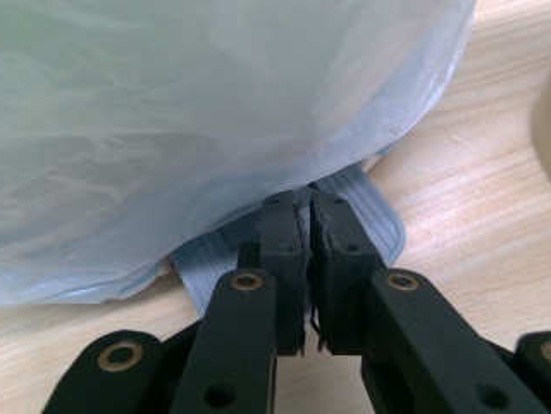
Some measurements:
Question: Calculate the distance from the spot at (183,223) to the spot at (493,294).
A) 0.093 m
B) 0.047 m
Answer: A

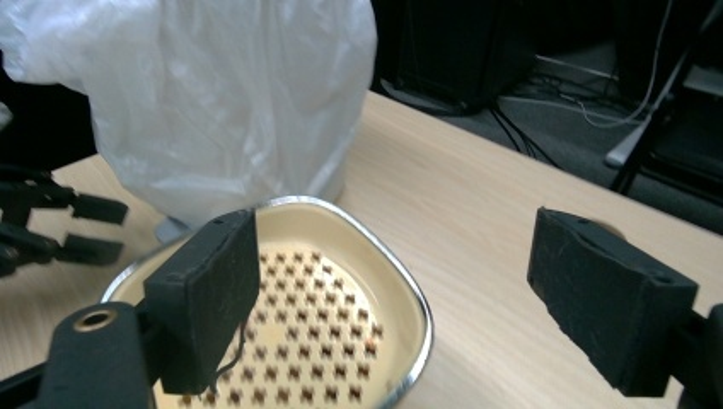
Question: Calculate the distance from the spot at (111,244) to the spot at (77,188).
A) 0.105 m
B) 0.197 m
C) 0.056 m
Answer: B

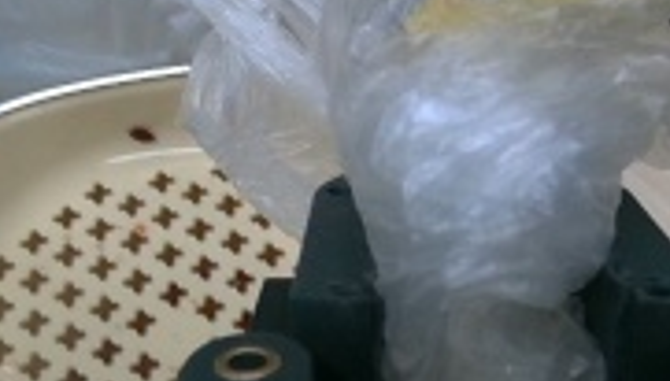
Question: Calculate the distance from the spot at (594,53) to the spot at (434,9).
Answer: 0.018 m

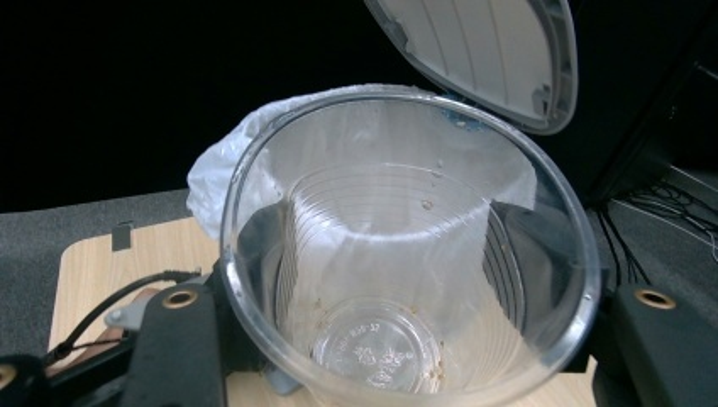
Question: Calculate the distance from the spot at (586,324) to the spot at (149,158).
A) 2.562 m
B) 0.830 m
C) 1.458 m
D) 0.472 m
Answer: C

